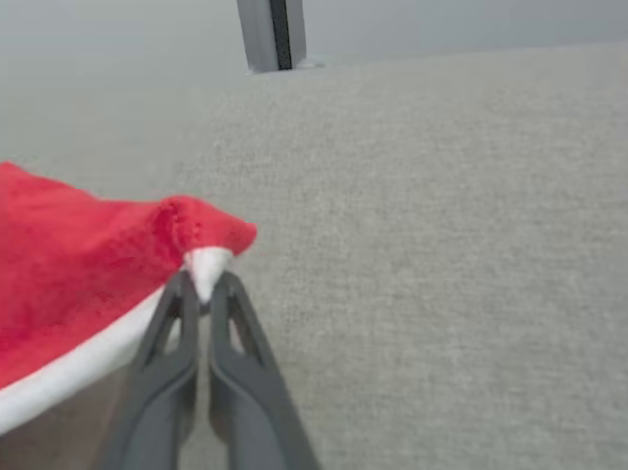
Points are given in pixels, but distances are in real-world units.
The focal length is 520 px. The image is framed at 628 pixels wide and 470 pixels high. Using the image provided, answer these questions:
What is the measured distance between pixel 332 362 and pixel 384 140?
12.4 centimetres

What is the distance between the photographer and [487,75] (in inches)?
11.49

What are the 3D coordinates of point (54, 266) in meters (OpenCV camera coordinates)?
(-0.063, 0.008, 0.118)

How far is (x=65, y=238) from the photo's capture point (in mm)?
118

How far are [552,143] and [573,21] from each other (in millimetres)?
440

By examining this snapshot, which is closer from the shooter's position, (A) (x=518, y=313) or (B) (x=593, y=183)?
(A) (x=518, y=313)

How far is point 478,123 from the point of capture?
0.822ft

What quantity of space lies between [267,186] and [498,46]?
0.484 m

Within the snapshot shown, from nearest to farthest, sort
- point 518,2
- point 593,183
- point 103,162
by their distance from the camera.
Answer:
point 593,183 → point 103,162 → point 518,2

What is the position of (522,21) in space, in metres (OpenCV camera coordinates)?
(0.213, -0.223, 0.600)

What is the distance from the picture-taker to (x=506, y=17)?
1.963 feet

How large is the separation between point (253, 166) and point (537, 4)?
478 mm

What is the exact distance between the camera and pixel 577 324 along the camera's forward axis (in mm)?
160

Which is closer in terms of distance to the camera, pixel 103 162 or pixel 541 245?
pixel 541 245

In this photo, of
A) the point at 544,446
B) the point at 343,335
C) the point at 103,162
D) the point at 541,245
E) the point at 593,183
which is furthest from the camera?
the point at 103,162

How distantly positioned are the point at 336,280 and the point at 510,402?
0.203 ft

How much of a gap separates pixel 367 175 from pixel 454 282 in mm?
67

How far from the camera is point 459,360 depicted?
15.2 centimetres

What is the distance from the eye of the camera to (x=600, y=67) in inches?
11.35

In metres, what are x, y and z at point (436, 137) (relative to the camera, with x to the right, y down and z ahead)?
(0.052, -0.042, 0.243)

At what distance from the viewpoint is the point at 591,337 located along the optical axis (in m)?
0.156

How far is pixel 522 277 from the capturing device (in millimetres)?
174

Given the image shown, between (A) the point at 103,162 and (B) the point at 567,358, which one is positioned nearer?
(B) the point at 567,358
